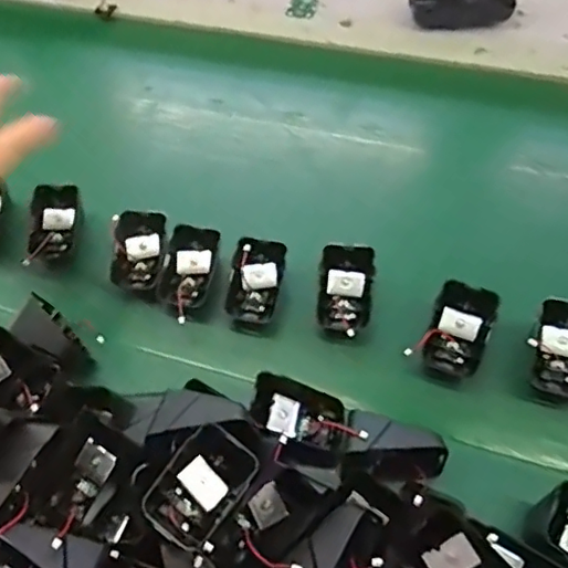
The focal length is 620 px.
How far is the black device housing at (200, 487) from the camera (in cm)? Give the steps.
Edges: (237, 438), (159, 535)
Real span ≈ 7.4 cm
Span in pixels = √((237 - 159)² + (535 - 438)²) = 124 px
Distance = focal length · real span / span in pixels = 620 · 7.4 / 124 = 37.0 cm
